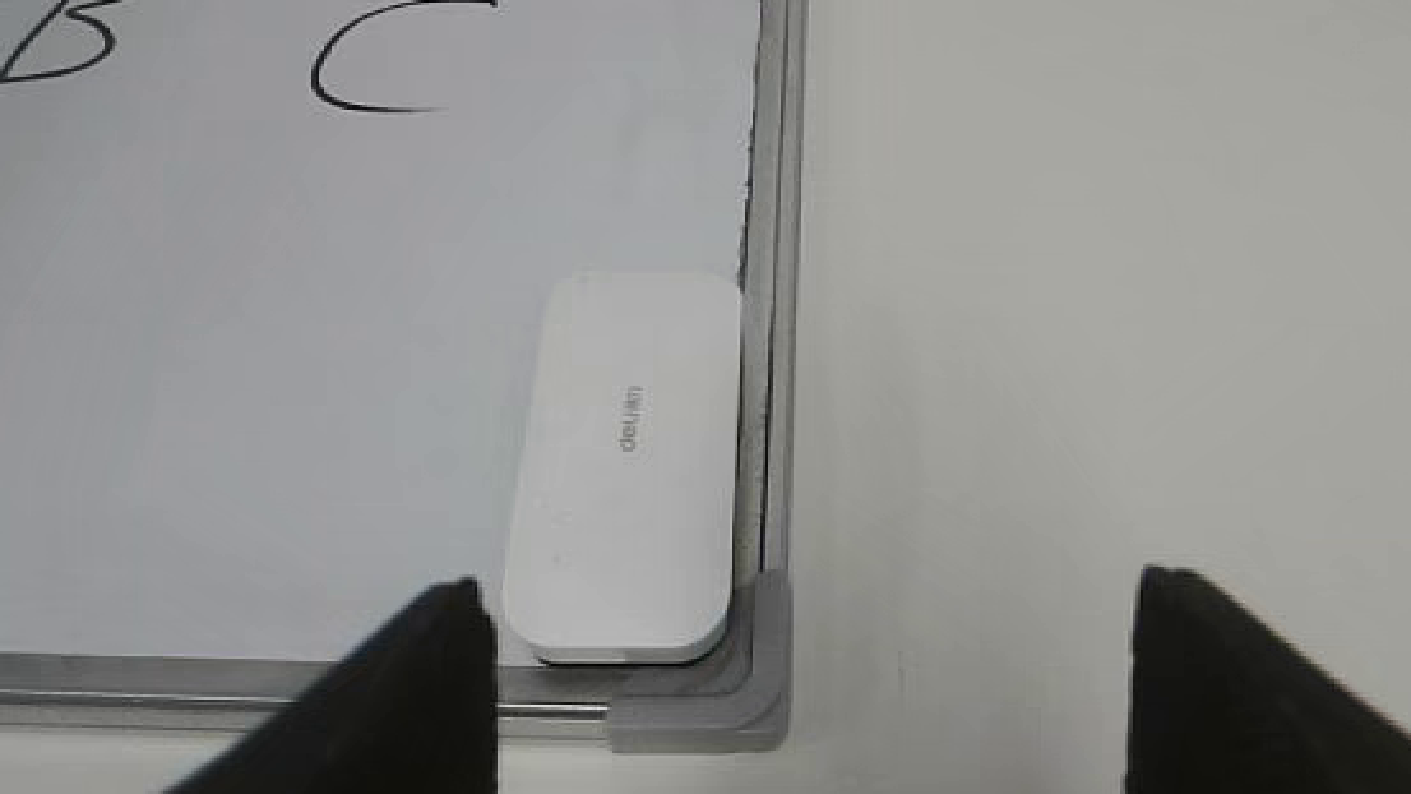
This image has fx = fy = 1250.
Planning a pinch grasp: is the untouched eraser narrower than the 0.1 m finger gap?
yes
